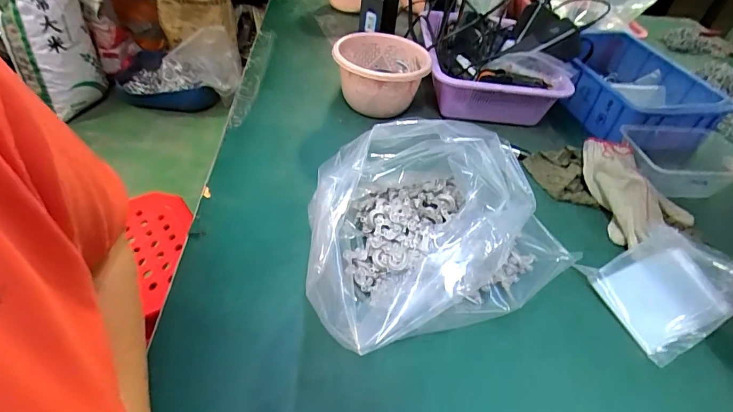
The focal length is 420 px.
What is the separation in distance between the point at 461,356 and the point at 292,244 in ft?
0.695

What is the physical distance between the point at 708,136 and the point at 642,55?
0.658 ft

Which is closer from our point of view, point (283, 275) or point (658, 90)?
point (283, 275)

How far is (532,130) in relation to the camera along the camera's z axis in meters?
0.695

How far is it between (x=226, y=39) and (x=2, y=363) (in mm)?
2223

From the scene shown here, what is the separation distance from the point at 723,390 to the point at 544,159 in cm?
33.7

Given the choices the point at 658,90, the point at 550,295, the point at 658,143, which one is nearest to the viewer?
the point at 550,295

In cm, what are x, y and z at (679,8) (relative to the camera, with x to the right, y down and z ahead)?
(153.1, -96.1, 204.3)

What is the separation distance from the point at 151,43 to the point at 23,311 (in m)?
2.464

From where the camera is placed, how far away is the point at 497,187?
384 mm

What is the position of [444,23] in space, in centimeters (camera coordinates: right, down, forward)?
(15.1, -35.3, 81.8)

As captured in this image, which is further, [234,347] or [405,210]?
[405,210]

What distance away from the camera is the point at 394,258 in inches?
16.26

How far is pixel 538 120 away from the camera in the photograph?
0.680m

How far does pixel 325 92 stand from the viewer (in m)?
0.762

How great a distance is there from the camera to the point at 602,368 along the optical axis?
385mm

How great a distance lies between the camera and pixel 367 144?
0.391m

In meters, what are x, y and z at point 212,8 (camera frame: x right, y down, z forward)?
(-0.769, -0.990, 2.138)

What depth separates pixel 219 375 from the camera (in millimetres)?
346

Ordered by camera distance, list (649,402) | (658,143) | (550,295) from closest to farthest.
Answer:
(649,402) → (550,295) → (658,143)

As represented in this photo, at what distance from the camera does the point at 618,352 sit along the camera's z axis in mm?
398

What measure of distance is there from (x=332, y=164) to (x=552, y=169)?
0.365 m

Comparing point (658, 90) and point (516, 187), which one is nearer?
point (516, 187)
